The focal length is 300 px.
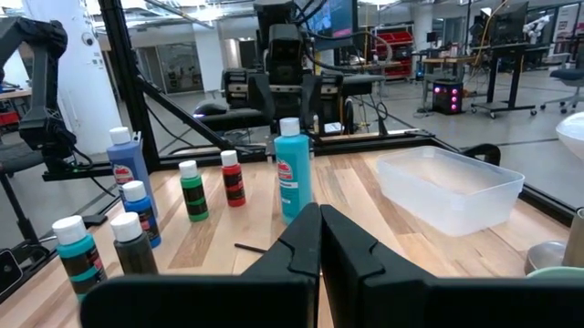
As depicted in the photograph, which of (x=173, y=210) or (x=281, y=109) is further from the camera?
(x=173, y=210)

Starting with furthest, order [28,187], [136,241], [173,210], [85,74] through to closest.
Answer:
[85,74] → [28,187] → [173,210] → [136,241]

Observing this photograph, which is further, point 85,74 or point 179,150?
point 85,74

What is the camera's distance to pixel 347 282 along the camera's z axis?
68 millimetres

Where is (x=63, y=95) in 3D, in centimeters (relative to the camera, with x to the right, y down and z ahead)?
(-279.9, -86.2, 358.2)

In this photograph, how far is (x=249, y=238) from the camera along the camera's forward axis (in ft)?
1.437

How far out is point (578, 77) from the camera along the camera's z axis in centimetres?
379.7

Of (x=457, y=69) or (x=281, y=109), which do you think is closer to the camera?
(x=281, y=109)

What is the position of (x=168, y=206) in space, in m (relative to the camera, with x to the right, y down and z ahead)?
(-0.236, 0.079, 0.564)

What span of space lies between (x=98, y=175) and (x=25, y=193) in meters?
2.990

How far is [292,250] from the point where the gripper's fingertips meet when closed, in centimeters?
4.1

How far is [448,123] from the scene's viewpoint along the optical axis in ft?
13.664

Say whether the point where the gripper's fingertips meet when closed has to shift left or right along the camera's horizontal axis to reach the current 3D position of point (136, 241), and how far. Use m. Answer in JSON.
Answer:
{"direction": "left", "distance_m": 0.179}

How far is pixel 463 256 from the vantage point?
35.8 centimetres

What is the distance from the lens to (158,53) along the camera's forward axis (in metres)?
4.245

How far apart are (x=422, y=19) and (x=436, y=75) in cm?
92.8

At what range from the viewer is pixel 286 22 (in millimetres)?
467

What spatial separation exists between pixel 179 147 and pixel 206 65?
155.05 inches

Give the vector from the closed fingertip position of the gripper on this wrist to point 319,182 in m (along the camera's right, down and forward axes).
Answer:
(0.047, 0.017, 0.497)

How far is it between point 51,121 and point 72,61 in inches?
143.99

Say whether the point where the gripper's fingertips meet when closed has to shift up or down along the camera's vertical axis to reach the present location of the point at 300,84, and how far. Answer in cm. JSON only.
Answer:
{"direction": "up", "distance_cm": 14.6}

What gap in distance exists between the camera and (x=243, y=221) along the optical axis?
1.597 feet

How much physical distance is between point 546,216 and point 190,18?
15.346 feet

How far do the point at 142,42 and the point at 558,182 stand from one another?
16.383ft

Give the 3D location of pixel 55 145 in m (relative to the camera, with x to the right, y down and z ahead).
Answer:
(-0.601, -0.051, 0.742)

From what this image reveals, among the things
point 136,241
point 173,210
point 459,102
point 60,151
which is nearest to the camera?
point 136,241

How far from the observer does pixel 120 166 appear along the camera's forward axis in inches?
18.51
